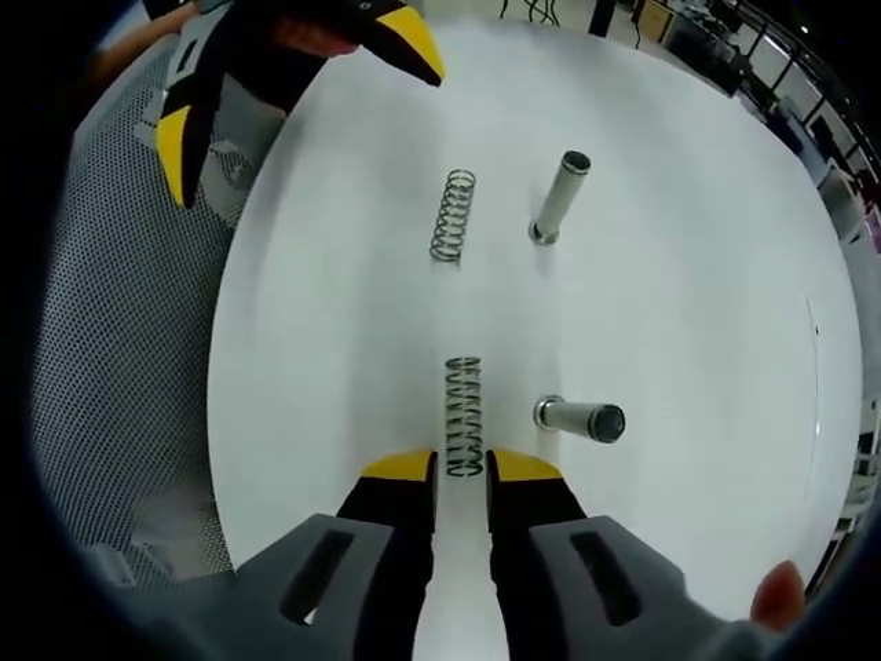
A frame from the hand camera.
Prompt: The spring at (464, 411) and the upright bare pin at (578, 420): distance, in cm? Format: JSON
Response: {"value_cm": 5.6}

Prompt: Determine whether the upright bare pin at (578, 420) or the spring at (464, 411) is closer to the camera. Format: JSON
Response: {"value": "upright bare pin"}

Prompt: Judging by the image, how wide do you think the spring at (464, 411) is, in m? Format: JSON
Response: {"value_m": 0.016}

